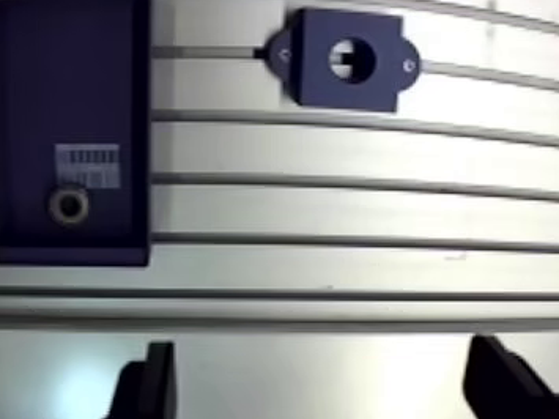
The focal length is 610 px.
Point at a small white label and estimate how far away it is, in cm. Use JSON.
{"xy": [90, 159], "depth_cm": 45.6}
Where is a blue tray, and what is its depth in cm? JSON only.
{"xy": [65, 77], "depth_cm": 42.9}
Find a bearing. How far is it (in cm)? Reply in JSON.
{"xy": [71, 203], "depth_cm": 46.8}
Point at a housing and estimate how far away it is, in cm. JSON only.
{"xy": [386, 63], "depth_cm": 41.3}
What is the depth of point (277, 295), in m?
0.518
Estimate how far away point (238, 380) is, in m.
0.538
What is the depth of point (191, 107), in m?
0.448
